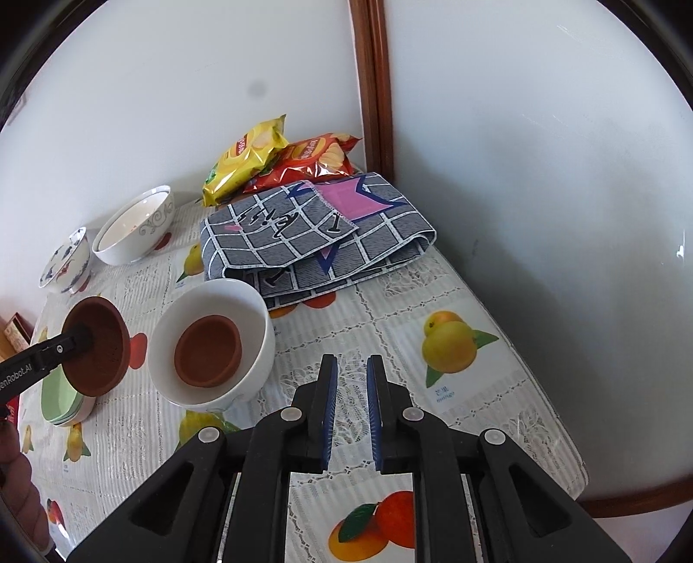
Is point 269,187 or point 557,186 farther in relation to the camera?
point 269,187

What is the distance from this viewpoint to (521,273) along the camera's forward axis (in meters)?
0.329

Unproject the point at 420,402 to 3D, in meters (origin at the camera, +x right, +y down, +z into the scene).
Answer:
(0.056, 0.087, 0.201)

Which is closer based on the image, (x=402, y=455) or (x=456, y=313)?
(x=402, y=455)

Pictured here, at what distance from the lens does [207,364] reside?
0.197 meters

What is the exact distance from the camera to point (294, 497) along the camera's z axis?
0.522ft

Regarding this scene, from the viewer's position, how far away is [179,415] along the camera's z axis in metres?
0.202

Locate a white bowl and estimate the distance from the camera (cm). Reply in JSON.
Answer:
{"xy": [256, 329], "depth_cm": 21.1}

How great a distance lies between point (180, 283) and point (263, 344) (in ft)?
0.733

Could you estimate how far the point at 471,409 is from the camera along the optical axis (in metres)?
0.191

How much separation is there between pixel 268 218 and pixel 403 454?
313 millimetres

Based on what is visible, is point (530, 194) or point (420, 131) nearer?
point (530, 194)

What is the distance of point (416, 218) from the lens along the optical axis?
27.2cm

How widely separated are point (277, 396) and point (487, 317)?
8.51 inches

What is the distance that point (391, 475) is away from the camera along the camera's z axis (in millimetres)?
167

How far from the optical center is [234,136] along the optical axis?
442mm

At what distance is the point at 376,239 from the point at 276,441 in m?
0.242

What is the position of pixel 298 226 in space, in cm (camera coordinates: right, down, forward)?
(-6.6, -8.5, 31.4)
